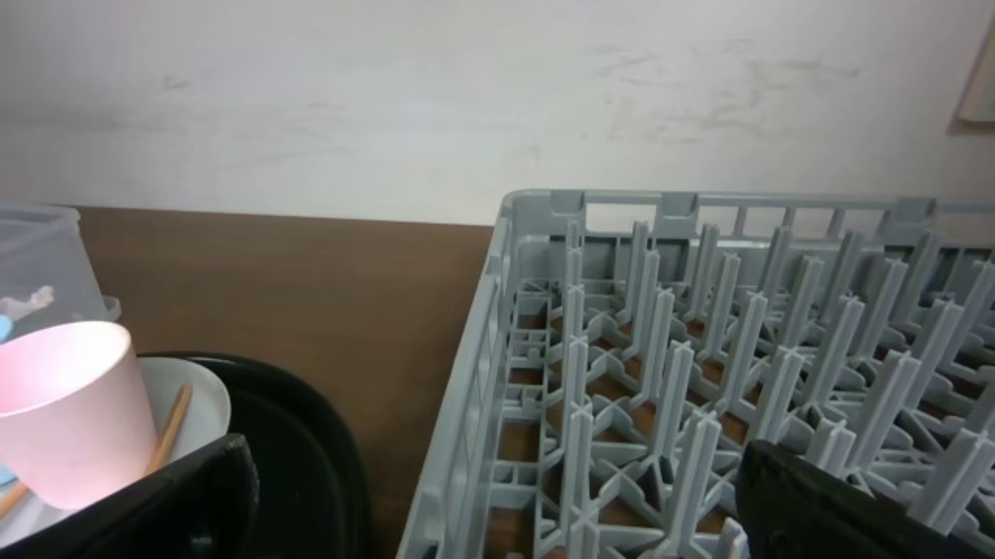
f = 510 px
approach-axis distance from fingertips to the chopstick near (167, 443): 16.6 cm
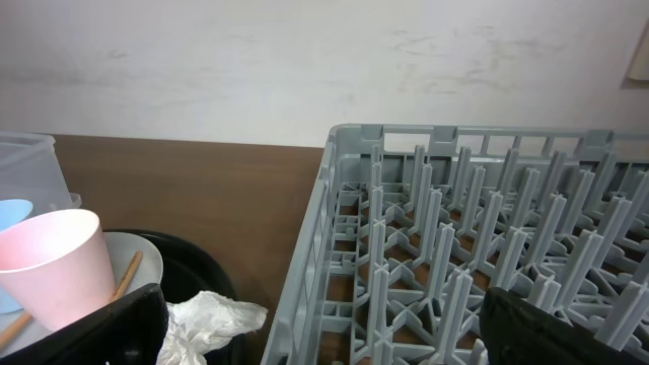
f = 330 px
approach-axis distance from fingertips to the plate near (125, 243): 22.6 cm
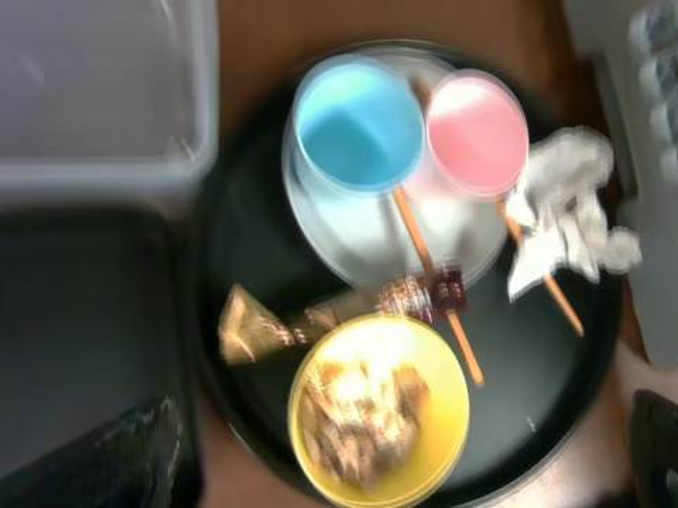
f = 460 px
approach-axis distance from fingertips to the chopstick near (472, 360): 21.9 cm
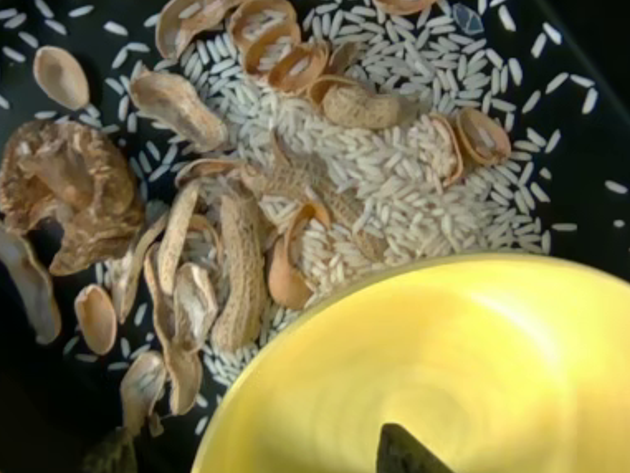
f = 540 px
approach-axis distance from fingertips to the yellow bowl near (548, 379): 4.6 cm
